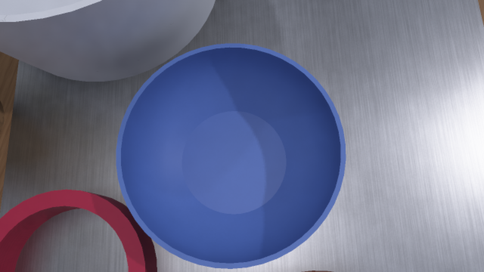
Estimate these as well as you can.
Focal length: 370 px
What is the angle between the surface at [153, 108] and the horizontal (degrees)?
66
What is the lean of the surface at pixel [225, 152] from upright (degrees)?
90
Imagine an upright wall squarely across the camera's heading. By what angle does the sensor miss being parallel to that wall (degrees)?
76
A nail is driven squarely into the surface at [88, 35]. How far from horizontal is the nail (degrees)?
5
